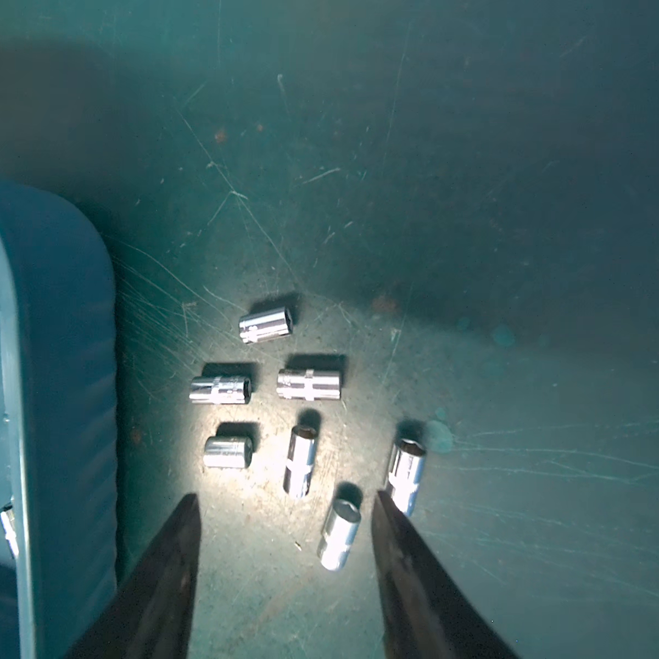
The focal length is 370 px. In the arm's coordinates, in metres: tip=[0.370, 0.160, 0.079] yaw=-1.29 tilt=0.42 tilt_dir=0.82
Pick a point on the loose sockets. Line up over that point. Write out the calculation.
Loose sockets: pixel (308, 385)
Going straight down, the gripper lands at: (311, 430)
Gap right in the image ≈ 0.000 m
Gap up in the image ≈ 0.020 m
Image right, in the arm's axes = (cos(yaw), sin(yaw)) = (cos(-1.29), sin(-1.29)) = (0.277, -0.961)
Image up, in the arm's axes = (-sin(yaw), cos(yaw)) = (0.961, 0.277)
Move = gap right · image right + gap up · image up = 0.000 · (0.277, -0.961) + 0.020 · (0.961, 0.277) = (0.019, 0.006) m
Goal = tip + move = (0.370, 0.160) + (0.019, 0.006) = (0.389, 0.166) m
Length of the move = √(0.019² + 0.006²) = 0.01992 m
Already lined up (within 0.02 m)? 0.01992 < 0.02, so yes
